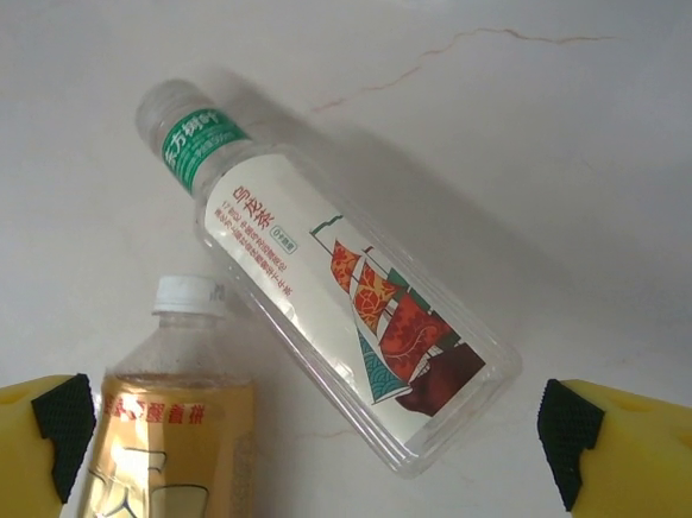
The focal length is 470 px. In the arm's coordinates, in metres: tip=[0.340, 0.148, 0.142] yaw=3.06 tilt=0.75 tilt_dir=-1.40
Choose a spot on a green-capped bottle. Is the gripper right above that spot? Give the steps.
Green-capped bottle: pixel (335, 317)
Where the gripper would land: (358, 382)
Offset right in the image ≈ -0.008 m
Offset up in the image ≈ 0.021 m
Image right, in the arm's axes = (cos(yaw), sin(yaw)) = (cos(3.06), sin(3.06)) = (-0.997, 0.082)
Image up, in the arm's axes = (-sin(yaw), cos(yaw)) = (-0.082, -0.997)
Move = offset right * image right + offset up * image up = -0.008 * (-0.997, 0.082) + 0.021 * (-0.082, -0.997) = (0.006, -0.022) m
Goal = tip + move = (0.340, 0.148) + (0.006, -0.022) = (0.346, 0.126) m
Distance to move = sqrt(0.006^2 + (-0.022)^2) = 0.023 m
Lined up (within 0.02 m)? 0.023 >= 0.02, so no
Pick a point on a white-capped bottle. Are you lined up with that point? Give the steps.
White-capped bottle: pixel (175, 412)
Where the gripper would land: (358, 382)
Offset right in the image ≈ -0.069 m
Offset up in the image ≈ -0.013 m
Image right, in the arm's axes = (cos(yaw), sin(yaw)) = (cos(3.06), sin(3.06)) = (-0.997, 0.082)
Image up, in the arm's axes = (-sin(yaw), cos(yaw)) = (-0.082, -0.997)
Move = offset right * image right + offset up * image up = -0.069 * (-0.997, 0.082) + (-0.013) * (-0.082, -0.997) = (0.070, 0.007) m
Goal = tip + move = (0.340, 0.148) + (0.070, 0.007) = (0.410, 0.155) m
Distance to move = sqrt(0.070^2 + 0.007^2) = 0.070 m
Lined up (within 0.02 m)? 0.070 >= 0.02, so no
